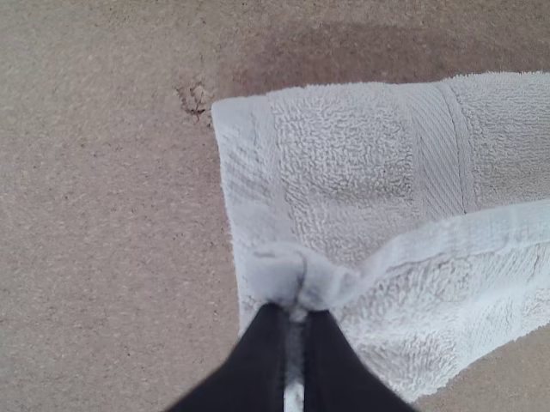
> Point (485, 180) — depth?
14.7 cm
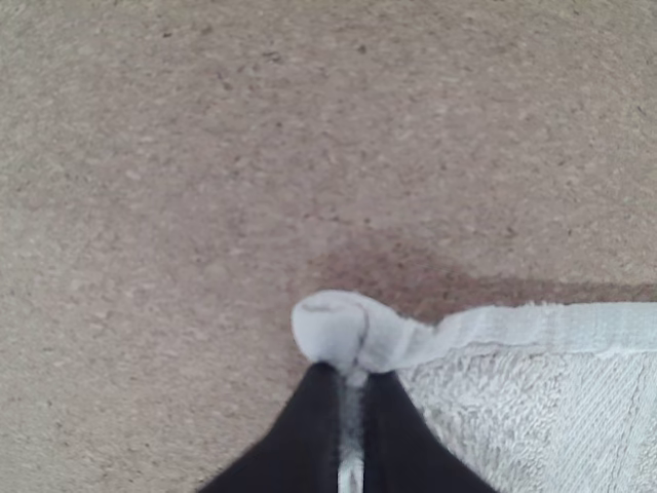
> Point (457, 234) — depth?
9.7 cm
